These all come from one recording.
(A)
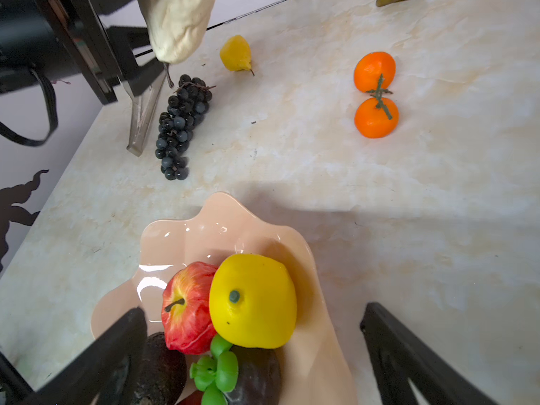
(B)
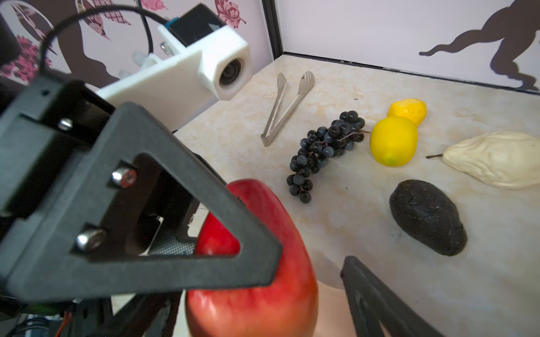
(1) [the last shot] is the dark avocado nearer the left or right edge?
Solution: Right.
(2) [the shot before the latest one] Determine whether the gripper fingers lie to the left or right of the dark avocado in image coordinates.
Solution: Right.
